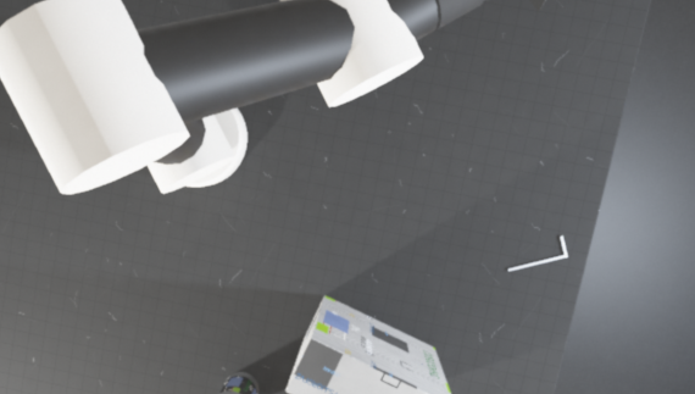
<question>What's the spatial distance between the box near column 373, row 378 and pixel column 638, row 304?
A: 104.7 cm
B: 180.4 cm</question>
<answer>A</answer>
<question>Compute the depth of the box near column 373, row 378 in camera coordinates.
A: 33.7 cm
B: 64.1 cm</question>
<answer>B</answer>
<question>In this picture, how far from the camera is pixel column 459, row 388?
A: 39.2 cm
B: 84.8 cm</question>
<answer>B</answer>
